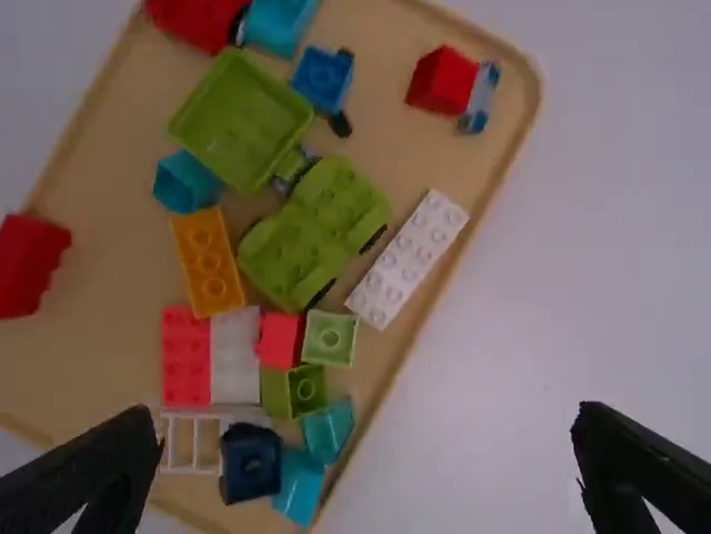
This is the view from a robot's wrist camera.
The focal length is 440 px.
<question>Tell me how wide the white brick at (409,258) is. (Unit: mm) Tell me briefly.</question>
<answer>In reality, the white brick at (409,258) is 32 millimeters wide.</answer>
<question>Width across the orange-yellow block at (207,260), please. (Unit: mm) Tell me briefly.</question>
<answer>A grasp on the orange-yellow block at (207,260) requires a jaw opening of about 33 millimeters.</answer>
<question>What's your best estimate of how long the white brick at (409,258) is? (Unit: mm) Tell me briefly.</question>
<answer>The longest measurement of the white brick at (409,258) is around 97 millimeters.</answer>
